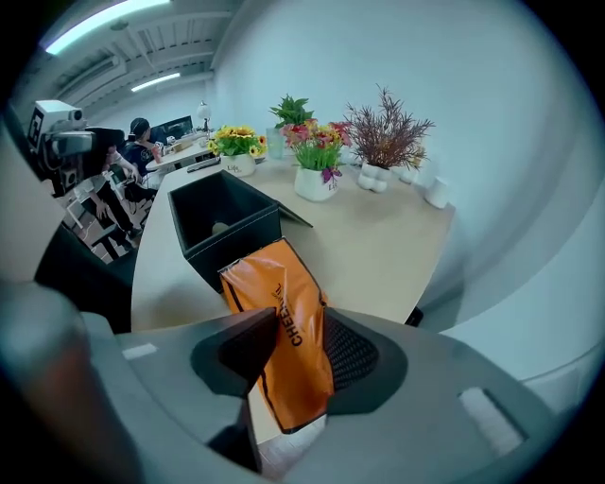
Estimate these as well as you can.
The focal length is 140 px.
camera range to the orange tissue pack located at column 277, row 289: 109 mm.
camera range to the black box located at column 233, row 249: 159 mm.
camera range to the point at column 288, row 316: 99 mm.
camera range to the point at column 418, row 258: 234 mm.
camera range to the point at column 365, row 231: 284 mm.
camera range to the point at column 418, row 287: 192 mm.
